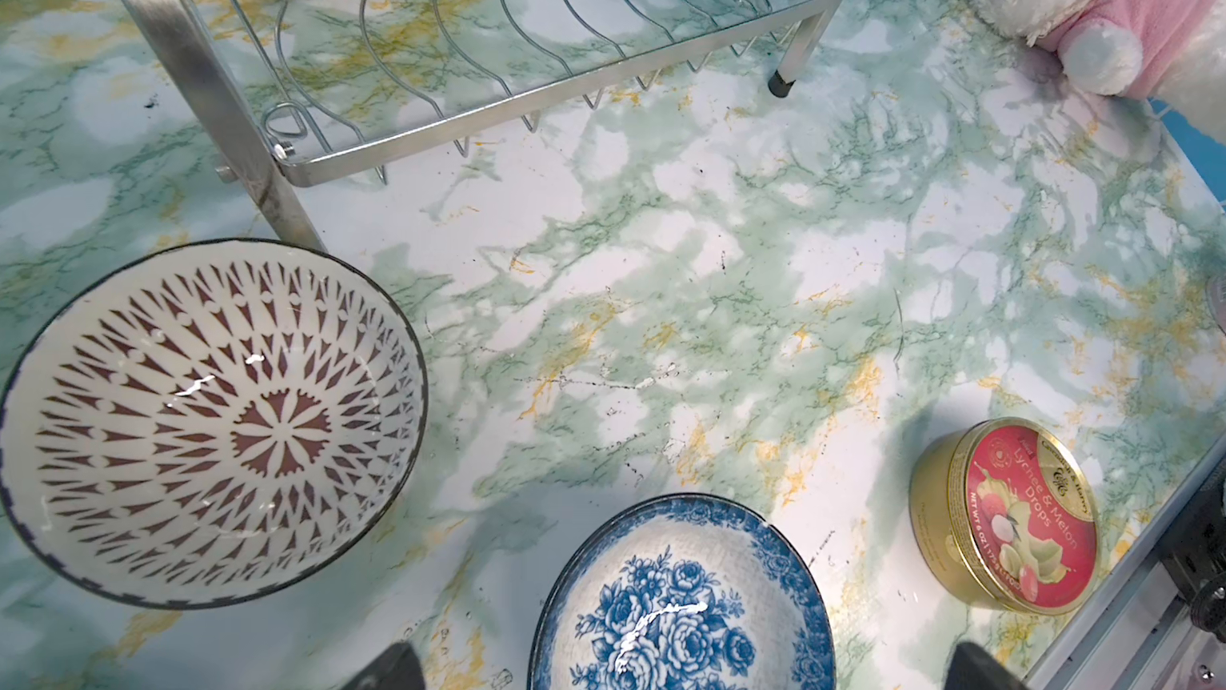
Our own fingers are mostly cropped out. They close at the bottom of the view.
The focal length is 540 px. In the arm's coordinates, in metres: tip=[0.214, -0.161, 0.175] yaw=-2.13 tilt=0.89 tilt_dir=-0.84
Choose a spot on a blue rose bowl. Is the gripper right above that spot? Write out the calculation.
Blue rose bowl: at (683, 650)
Going straight down, the gripper lands at: (565, 629)
Gap right in the picture ≈ 0.059 m
Gap up in the picture ≈ -0.011 m
Picture right, in the arm's axes = (cos(yaw), sin(yaw)) = (cos(-2.13), sin(-2.13)) = (-0.531, -0.848)
Picture up, in the arm's axes = (-sin(yaw), cos(yaw)) = (0.848, -0.531)
Move = gap right * picture right + gap up * picture up = 0.059 * (-0.531, -0.848) + (-0.011) * (0.848, -0.531) = (-0.041, -0.044) m
Goal = tip + move = (0.214, -0.161) + (-0.041, -0.044) = (0.173, -0.205) m
Distance to move = sqrt((-0.041)^2 + (-0.044)^2) = 0.060 m
Lined up (within 0.02 m)? 0.060 >= 0.02, so no
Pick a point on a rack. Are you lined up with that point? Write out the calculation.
Rack: at (347, 40)
Going straight down, the gripper lands at: (565, 629)
Gap right in the picture ≈ -0.134 m
Gap up in the picture ≈ 0.276 m
Picture right, in the arm's axes = (cos(yaw), sin(yaw)) = (cos(-2.13), sin(-2.13)) = (-0.531, -0.848)
Picture up, in the arm's axes = (-sin(yaw), cos(yaw)) = (0.848, -0.531)
Move = gap right * picture right + gap up * picture up = -0.134 * (-0.531, -0.848) + 0.276 * (0.848, -0.531) = (0.305, -0.033) m
Goal = tip + move = (0.214, -0.161) + (0.305, -0.033) = (0.519, -0.194) m
Distance to move = sqrt(0.305^2 + (-0.033)^2) = 0.307 m
Lined up (within 0.02 m)? 0.307 >= 0.02, so no
